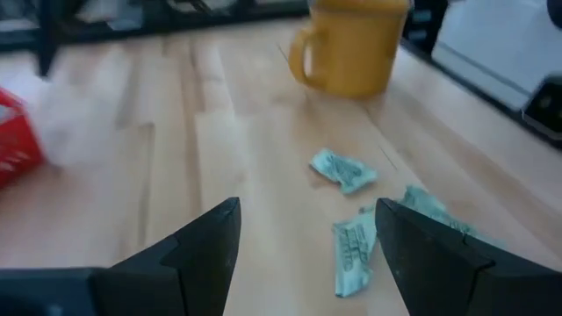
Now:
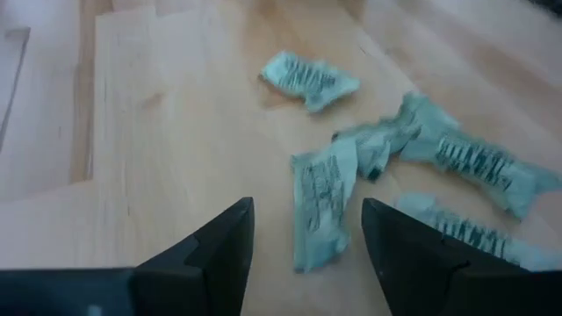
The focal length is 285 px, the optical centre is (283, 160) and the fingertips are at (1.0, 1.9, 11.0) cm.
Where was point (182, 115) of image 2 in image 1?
[258, 188]
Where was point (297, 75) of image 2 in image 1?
[335, 166]
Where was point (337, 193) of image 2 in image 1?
[363, 248]
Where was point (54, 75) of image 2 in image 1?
[172, 159]
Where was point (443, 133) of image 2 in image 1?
[433, 213]
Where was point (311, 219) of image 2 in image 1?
[347, 263]
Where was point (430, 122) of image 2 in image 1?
[425, 204]
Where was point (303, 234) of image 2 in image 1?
[341, 272]
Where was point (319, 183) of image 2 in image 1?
[351, 240]
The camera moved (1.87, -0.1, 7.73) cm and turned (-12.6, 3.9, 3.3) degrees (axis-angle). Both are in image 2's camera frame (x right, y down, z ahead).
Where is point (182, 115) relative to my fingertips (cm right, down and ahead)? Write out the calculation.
In image 1: (258, 188)
Lens distortion: small
With the camera's turn undone = (258, 188) rotated by (12.6, -3.9, -3.3) degrees = (238, 127)
Parallax in x = 238 - 182 = 56 px
Pixels from centre = 238 - 283 = -45 px
Depth = (focal length * move right - pixels from centre * move ahead) / parallax = (285 * 1.87 - (-45) * 7.73) / 56 = (532.95 - (-347.85)) / 56 = 880.8 / 56 = 15.7 cm
Right of the camera = (x - centre x) * depth / focal length = (182 - 283) * 15.7 / 285 = -5.6 cm
Down from the camera = (y - centre y) * depth / focal length = (115 - 160) * 15.7 / 285 = -2.5 cm
Offset = (right, down, depth) - fingertips = (-5.6, -2.5, 15.7) - (1.0, 1.9, 11.0) = (-6.6, -4.4, 4.7) cm
If I closed now, would that point be between the fingertips? no
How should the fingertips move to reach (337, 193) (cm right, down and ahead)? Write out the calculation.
In image 1: (363, 248)
Lens distortion: small
With the camera's turn undone = (363, 248) rotated by (12.6, -3.9, -3.3) degrees = (343, 178)
Parallax in y = 178 - 193 = -15 px
Pixels from centre = 178 - 160 = 18 px
Depth = (focal length * move down - pixels from centre * move ahead) / parallax = (285 * (-0.1) - 18 * 7.73) / (-15) = (-28.5 - 139.14) / (-15) = -167.64 / (-15) = 11.2 cm
Right of the camera = (x - centre x) * depth / focal length = (337 - 283) * 11.2 / 285 = 2.1 cm
Down from the camera = (y - centre y) * depth / focal length = (193 - 160) * 11.2 / 285 = 1.3 cm
Offset = (right, down, depth) - fingertips = (2.1, 1.3, 11.2) - (1.0, 1.9, 11.0) = (1.1, -0.6, 0.2) cm
If I closed now, would that point be between the fingertips? yes
